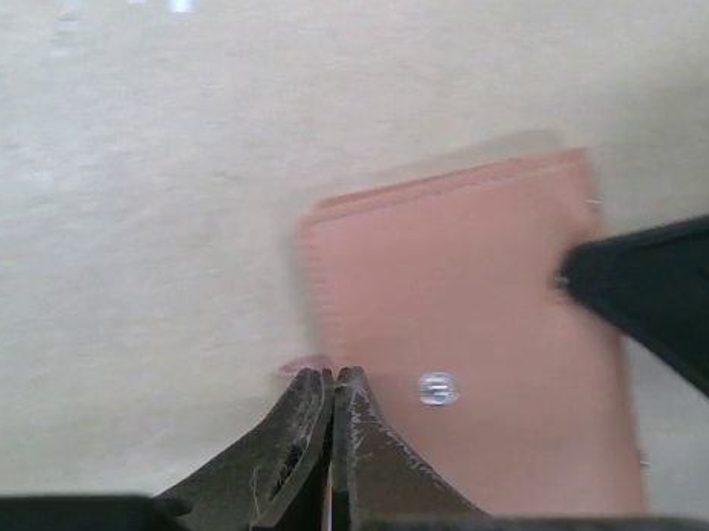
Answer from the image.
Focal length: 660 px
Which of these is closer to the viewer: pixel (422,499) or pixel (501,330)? Pixel (422,499)
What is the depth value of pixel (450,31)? Approximately 6.9 inches
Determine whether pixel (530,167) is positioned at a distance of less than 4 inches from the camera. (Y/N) N
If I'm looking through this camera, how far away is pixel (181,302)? Approximately 7.1 inches
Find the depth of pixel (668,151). Approximately 7.2 inches
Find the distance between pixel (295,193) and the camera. Approximately 7.0 inches
